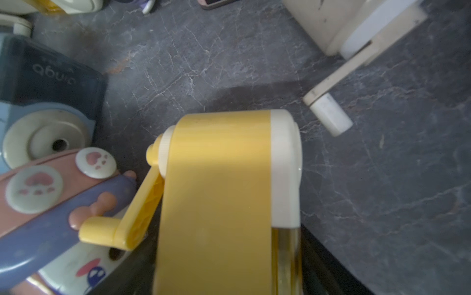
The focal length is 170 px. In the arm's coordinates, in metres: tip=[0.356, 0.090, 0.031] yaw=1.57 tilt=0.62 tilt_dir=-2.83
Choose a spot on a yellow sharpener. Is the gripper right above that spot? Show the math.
Yellow sharpener: at (218, 191)
Going straight down, the gripper lands at: (233, 238)
Gap right in the image ≈ 0.000 m
Gap up in the image ≈ 0.028 m
Image right, in the arm's axes = (cos(yaw), sin(yaw)) = (cos(1.57), sin(1.57)) = (0.001, 1.000)
Image up, in the arm's axes = (-sin(yaw), cos(yaw)) = (-1.000, 0.001)
Move = gap right × image right + gap up × image up = 0.000 × (0.001, 1.000) + 0.028 × (-1.000, 0.001) = (-0.028, 0.000) m
New position = tip + move = (0.356, 0.090) + (-0.028, 0.000) = (0.328, 0.090) m
Length of the move = √((-0.028)² + 0.000²) = 0.028 m
Lined up (within 0.02 m)? 0.028 ≥ 0.02, so no
